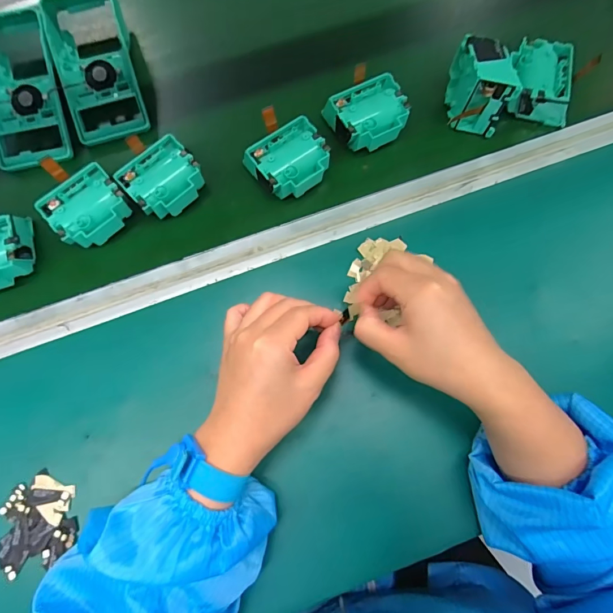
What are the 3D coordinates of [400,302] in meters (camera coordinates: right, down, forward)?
(0.069, -0.003, 0.284)

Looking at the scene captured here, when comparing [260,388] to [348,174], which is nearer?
[260,388]

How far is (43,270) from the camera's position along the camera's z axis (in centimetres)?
41.1

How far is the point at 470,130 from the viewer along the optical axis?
17.06 inches

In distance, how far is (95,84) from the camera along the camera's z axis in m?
0.44

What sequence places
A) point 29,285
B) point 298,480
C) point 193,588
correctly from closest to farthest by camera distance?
point 193,588, point 298,480, point 29,285

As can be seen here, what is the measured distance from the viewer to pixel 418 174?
0.43 m

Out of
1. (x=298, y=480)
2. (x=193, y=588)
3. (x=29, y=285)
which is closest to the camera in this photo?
(x=193, y=588)

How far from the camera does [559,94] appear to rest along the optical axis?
1.337 ft

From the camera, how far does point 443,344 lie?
0.884 feet

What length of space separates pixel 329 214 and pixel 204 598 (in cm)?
34.8

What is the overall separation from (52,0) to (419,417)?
0.61 m

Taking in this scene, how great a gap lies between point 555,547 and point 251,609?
0.25m

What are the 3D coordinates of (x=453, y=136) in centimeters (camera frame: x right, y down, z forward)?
(16.8, -19.4, 43.9)

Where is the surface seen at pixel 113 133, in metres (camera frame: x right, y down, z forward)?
(-0.221, -0.199, 0.441)

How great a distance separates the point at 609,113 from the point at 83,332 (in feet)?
1.99

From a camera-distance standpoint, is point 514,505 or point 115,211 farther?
point 115,211

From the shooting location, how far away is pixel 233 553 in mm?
265

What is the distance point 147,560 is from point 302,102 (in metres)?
0.52

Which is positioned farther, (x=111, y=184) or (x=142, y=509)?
(x=111, y=184)

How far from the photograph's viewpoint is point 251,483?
0.32 meters

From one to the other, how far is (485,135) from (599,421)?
12.29 inches

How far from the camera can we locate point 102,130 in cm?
43.9
